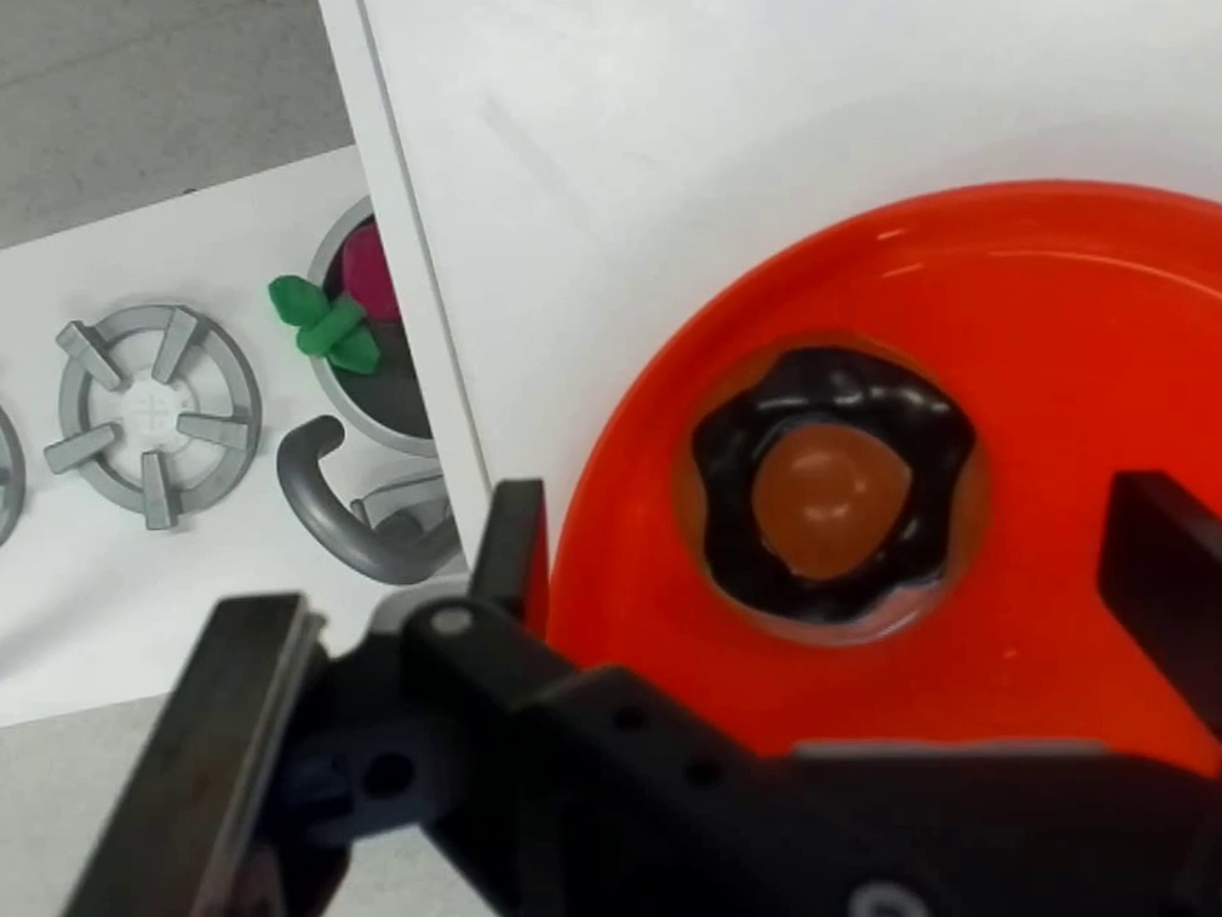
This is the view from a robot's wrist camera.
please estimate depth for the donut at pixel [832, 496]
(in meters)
About 0.203 m
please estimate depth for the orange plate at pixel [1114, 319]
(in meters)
About 0.203 m
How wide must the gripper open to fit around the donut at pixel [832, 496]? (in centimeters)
About 6.2 cm
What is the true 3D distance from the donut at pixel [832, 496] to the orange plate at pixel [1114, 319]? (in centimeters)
About 6.4 cm
